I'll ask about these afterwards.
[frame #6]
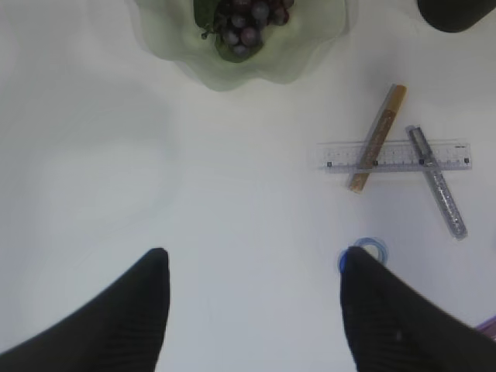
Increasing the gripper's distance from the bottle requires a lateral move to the left.
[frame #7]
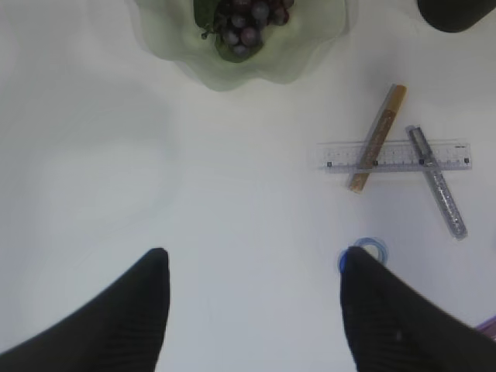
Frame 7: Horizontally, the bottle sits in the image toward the right.
